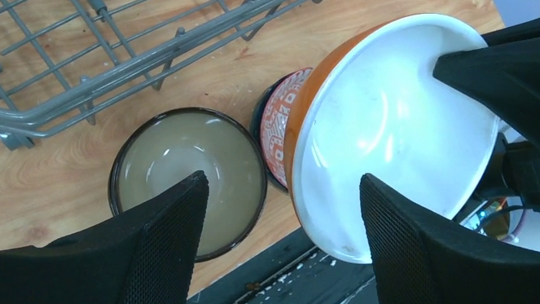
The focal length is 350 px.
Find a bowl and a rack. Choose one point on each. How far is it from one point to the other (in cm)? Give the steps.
Bowl: pixel (192, 140), depth ≈ 28.4 cm
Rack: pixel (17, 85), depth ≈ 30.4 cm
Gap across the image ≈ 16.6 cm
Depth gap = 30.4 − 28.4 = 2.0 cm
Total distance = √(gap across the image² + depth gap²) = √(16.6² + 2.0²) = 16.7 cm
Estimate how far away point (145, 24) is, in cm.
36.1
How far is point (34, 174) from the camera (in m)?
0.297
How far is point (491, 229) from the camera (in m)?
0.514
